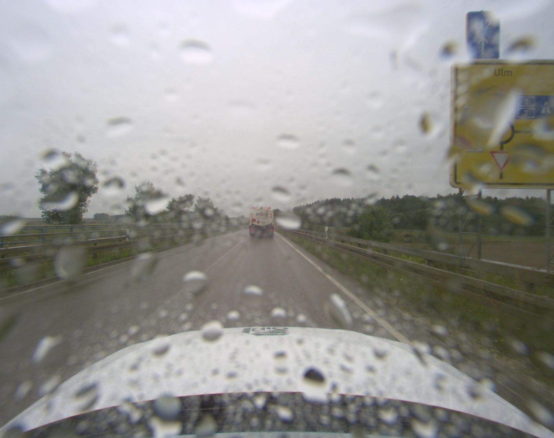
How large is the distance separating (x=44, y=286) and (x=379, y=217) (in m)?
20.8

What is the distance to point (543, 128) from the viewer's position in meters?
5.63

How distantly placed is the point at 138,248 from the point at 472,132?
44.2ft

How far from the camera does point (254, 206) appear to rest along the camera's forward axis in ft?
90.1

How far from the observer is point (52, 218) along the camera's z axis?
59.9ft

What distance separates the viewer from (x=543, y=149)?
562 cm

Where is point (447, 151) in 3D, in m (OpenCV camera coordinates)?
(3.38, -1.32, 5.86)

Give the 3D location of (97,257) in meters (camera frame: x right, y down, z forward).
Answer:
(-7.35, 1.54, 11.15)

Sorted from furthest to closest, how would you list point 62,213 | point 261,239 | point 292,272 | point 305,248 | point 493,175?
1. point 261,239
2. point 62,213
3. point 305,248
4. point 292,272
5. point 493,175

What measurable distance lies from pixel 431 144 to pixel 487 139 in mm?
933

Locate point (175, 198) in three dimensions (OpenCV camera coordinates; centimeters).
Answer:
(-1545, -291, 4182)

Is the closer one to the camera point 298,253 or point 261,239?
point 298,253

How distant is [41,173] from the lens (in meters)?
18.0

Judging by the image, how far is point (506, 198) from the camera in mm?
5871

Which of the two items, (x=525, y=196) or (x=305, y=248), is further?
(x=305, y=248)

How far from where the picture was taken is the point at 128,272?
1301 cm

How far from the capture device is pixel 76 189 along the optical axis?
60.0 feet

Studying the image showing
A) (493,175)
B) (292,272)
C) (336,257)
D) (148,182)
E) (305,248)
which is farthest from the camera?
(148,182)

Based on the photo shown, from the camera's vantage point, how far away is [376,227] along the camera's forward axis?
21.1 m

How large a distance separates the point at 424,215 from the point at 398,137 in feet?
5.47

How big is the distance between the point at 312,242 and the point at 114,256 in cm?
934

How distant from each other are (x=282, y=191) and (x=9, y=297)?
23.0 m

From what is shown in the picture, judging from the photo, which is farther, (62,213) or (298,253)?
(62,213)
